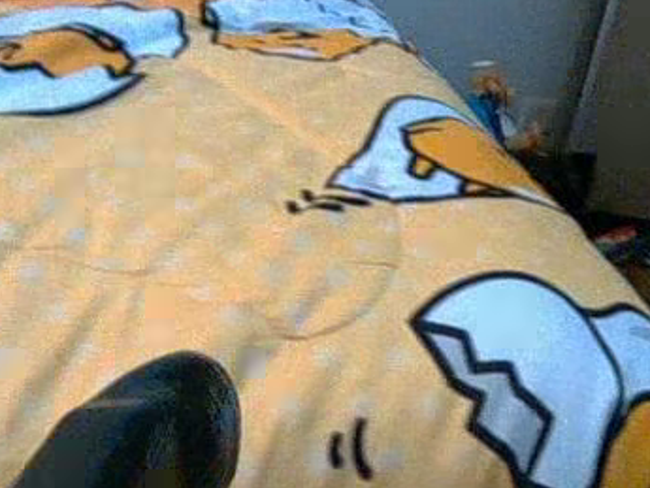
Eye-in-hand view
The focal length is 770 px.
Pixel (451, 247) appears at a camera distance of 0.38 m.
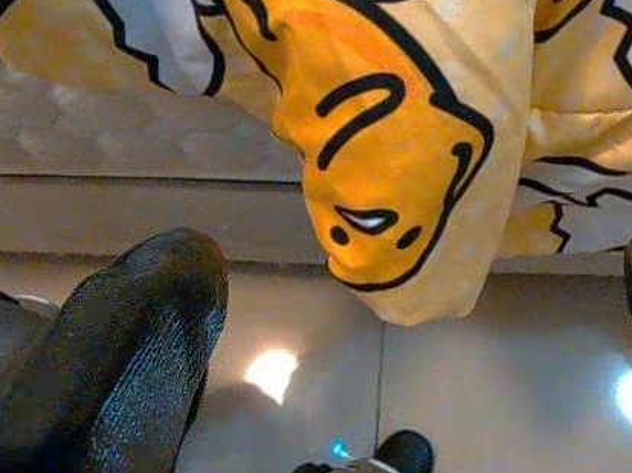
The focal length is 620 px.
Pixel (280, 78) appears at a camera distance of 0.27 m.
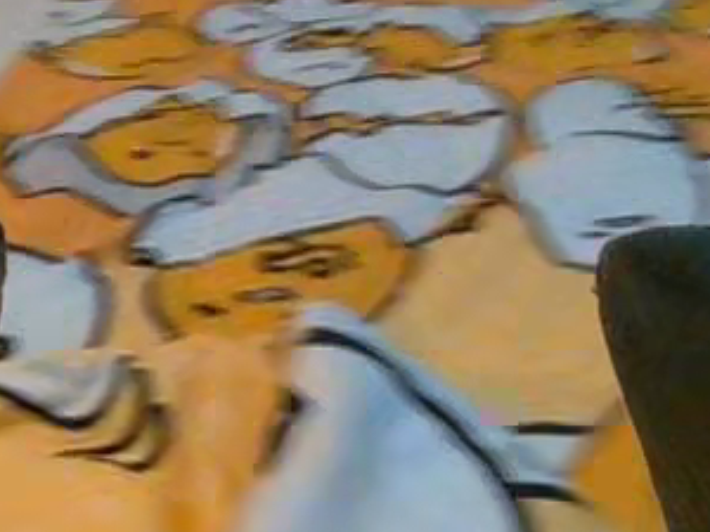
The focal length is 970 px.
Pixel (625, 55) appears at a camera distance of 0.80 m.
